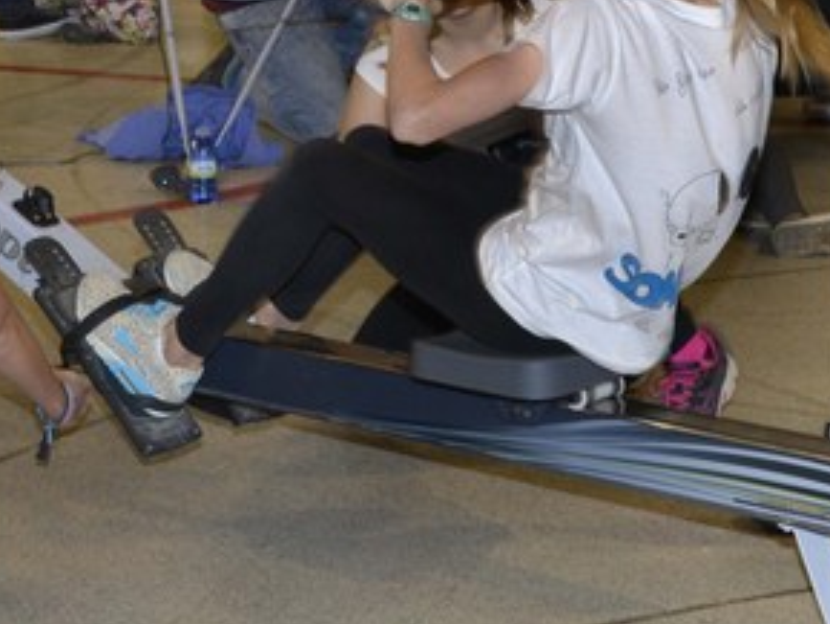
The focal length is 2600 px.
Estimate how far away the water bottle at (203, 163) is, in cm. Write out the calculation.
Opposite edges: (201, 131), (200, 205)
Actual size ≈ 16.9 cm
Size in the image = √((201 − 200)² + (205 − 131)²) = 74 px
Distance from the camera = focal length × actual size ÷ size in the image = 2600 × 16.9 ÷ 74 = 593.8 cm
